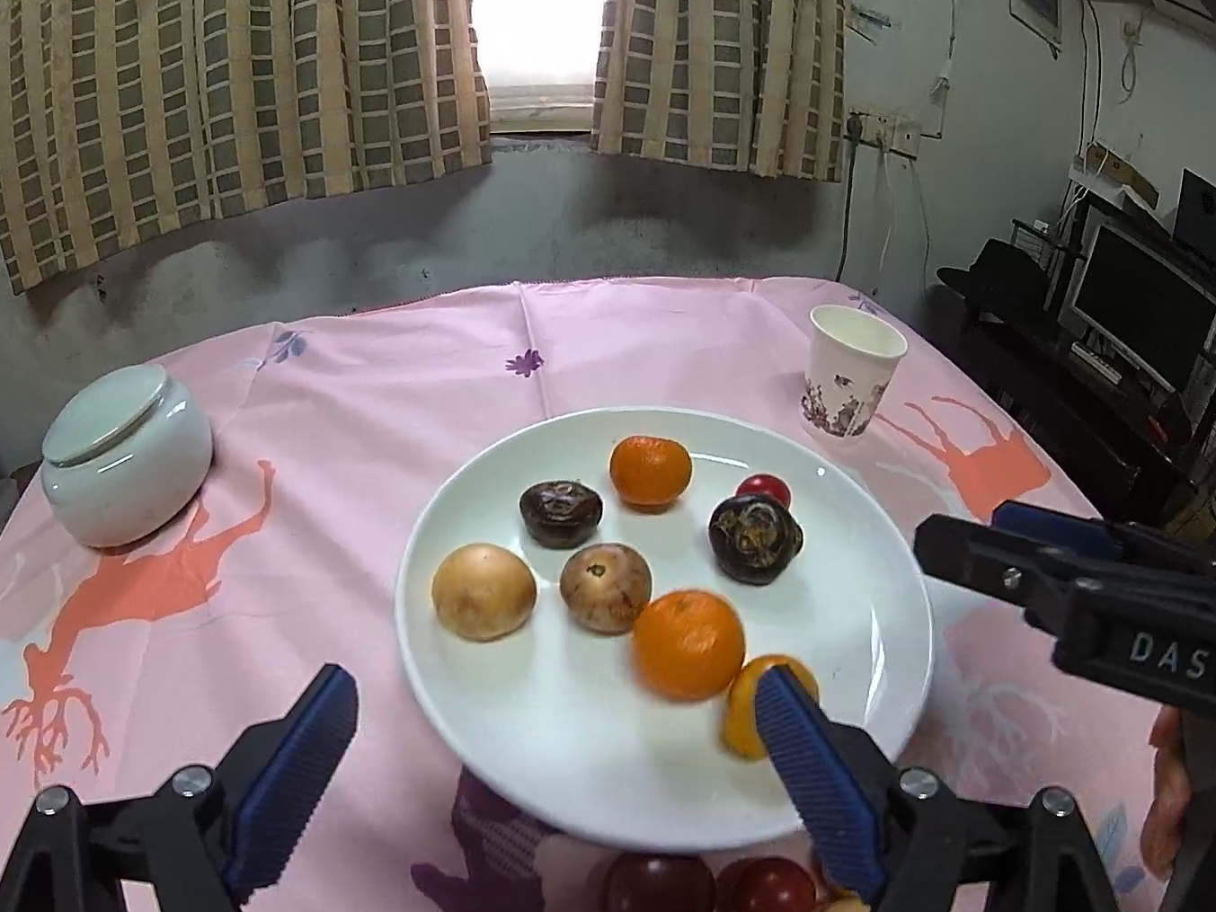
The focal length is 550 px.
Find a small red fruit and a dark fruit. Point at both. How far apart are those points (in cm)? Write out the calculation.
Small red fruit: pixel (760, 484), depth ≈ 28.6 cm
Dark fruit: pixel (756, 536), depth ≈ 25.9 cm
Difference across the image ≈ 3.0 cm
Depth difference = 28.6 - 25.9 = 2.7 cm
Distance = sqrt(difference across the image^2 + depth difference^2) = sqrt(3.0^2 + 2.7^2) = 4.0 cm
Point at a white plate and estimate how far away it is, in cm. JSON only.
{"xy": [545, 711], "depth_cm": 22.3}
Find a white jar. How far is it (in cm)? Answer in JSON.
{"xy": [131, 443], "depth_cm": 26.8}
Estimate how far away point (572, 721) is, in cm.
21.9
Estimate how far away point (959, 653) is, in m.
0.23
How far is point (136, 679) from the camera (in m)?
0.22
